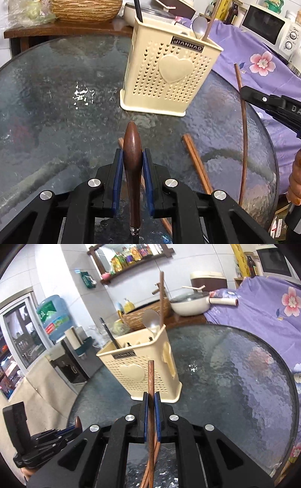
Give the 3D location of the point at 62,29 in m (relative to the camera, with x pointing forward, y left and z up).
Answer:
(0.523, 0.371, 0.400)

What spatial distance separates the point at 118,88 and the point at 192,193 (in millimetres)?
287

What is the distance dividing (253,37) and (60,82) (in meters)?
1.067

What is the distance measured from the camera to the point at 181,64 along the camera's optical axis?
22.8cm

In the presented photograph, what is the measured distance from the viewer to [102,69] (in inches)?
14.31

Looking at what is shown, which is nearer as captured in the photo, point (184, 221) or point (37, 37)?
point (184, 221)

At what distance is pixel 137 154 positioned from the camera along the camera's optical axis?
0.118 meters

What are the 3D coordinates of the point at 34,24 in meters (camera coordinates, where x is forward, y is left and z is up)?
(0.482, 0.523, 0.450)

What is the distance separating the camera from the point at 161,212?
6.9 centimetres

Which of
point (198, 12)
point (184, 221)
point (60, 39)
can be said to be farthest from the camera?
point (198, 12)

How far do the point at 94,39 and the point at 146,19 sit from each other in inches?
14.41

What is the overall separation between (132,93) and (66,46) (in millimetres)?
335

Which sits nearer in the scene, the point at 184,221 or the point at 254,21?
the point at 184,221

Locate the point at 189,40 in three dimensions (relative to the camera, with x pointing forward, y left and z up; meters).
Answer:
(0.200, -0.058, 0.114)

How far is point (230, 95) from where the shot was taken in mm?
485

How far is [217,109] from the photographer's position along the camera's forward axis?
0.395m

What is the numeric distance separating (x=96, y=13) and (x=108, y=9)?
2.64 inches

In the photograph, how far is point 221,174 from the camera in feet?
0.819

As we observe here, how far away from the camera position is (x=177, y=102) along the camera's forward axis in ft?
0.962

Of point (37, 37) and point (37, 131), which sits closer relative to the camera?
point (37, 131)

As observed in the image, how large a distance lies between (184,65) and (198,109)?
154 millimetres

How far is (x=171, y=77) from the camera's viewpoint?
0.245 metres

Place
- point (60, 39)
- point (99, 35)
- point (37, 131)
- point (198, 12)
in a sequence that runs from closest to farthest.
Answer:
point (37, 131)
point (60, 39)
point (99, 35)
point (198, 12)
